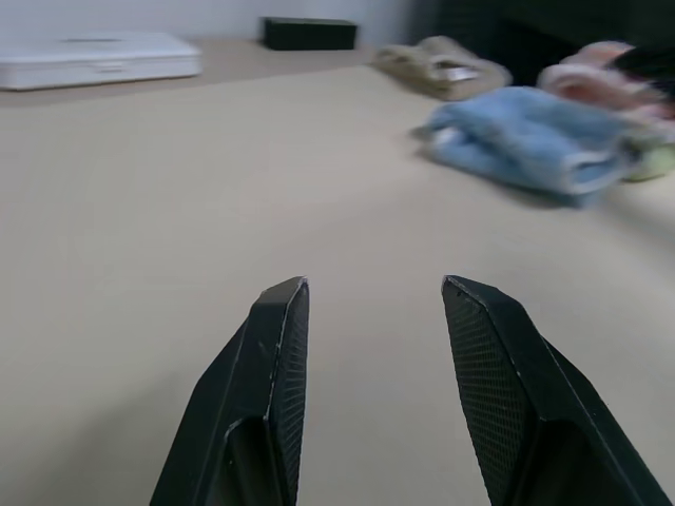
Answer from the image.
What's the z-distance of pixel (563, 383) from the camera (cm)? 6.3 centimeters
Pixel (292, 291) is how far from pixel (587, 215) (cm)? 31.7 centimeters
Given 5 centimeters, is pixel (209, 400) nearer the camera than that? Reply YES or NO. NO
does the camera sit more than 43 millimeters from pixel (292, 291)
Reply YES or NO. YES
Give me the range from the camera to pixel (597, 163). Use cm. 31.6 centimeters
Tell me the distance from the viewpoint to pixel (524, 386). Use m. 0.062 meters
